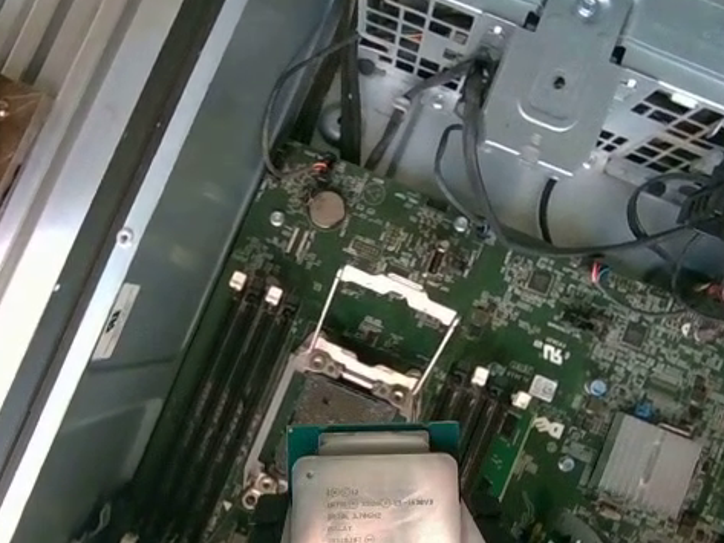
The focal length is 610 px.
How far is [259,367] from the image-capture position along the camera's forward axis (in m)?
0.33

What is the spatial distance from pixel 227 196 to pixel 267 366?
0.09 metres

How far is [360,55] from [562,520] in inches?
10.68

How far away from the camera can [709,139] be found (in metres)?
0.29

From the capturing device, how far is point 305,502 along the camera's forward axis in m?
0.15

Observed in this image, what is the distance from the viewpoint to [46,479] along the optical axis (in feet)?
0.72

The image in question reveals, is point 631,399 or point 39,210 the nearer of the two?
point 631,399

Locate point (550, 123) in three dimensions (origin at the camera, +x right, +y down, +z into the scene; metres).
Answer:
(0.079, -0.062, 0.258)

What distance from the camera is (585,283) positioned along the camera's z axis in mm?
334

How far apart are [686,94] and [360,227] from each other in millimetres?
165

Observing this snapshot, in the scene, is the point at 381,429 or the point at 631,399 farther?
the point at 631,399

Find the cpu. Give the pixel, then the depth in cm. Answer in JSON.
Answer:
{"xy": [374, 540], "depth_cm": 15.2}

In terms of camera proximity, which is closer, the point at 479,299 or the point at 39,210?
the point at 479,299

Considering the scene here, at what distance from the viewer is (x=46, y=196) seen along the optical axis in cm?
35.9

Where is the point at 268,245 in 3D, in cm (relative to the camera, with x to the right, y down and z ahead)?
(-5.1, -1.4, 33.4)

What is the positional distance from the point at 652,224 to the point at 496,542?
0.28 metres

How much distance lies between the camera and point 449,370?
0.33 m

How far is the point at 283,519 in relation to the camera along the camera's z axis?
0.454 feet
